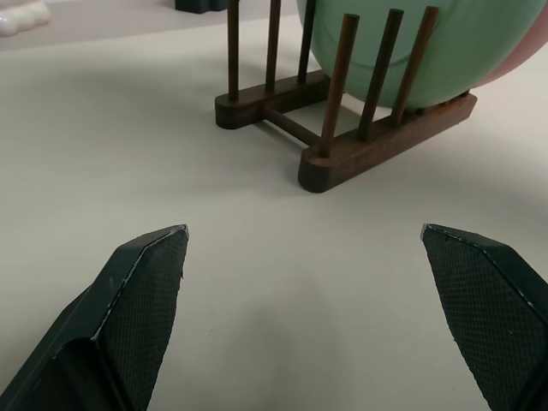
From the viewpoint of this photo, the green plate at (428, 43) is 0.200 m away.
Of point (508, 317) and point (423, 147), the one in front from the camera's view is point (508, 317).
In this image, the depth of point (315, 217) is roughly 0.184 m.
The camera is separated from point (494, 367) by 0.070 m.
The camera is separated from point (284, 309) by 0.136 m.
